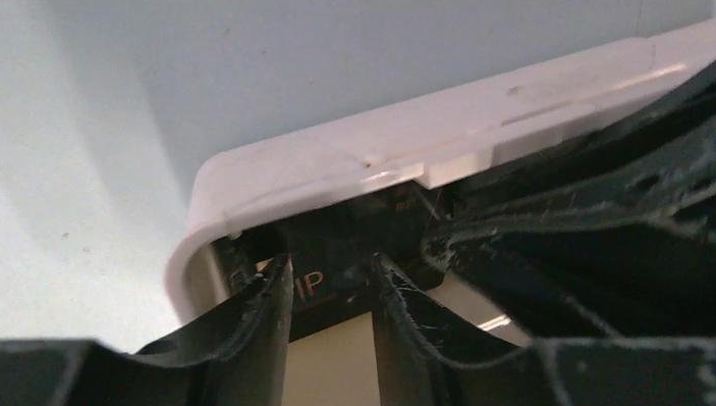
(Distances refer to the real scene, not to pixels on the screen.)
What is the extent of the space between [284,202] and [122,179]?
2.82 inches

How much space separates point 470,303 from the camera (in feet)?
0.591

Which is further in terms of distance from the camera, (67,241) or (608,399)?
(67,241)

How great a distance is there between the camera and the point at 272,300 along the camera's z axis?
0.113m

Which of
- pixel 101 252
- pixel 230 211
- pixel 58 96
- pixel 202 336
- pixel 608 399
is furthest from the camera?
pixel 101 252

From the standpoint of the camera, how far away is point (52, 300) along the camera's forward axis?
0.492 ft

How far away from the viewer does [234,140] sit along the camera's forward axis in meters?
0.151

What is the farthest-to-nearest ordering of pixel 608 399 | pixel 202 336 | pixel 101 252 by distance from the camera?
1. pixel 101 252
2. pixel 202 336
3. pixel 608 399

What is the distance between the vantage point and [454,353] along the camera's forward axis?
7.0 centimetres

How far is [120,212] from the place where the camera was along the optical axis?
0.479ft

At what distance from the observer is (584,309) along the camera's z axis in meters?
0.111

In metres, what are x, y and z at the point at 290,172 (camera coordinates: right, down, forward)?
(-0.019, -0.008, 0.123)

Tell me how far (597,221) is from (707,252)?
19mm

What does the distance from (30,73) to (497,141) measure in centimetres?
13.3

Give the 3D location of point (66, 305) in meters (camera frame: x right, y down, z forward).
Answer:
(-0.106, 0.037, 0.153)

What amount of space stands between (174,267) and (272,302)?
0.027m

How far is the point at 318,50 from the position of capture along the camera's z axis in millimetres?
149

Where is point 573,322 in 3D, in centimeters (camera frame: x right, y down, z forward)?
(5.6, 3.1, 11.5)

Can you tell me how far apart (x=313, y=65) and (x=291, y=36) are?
0.040ft

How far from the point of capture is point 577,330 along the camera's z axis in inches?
4.52

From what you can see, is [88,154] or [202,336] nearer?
[202,336]

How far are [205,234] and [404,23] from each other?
105 millimetres

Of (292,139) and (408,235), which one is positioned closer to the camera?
(292,139)
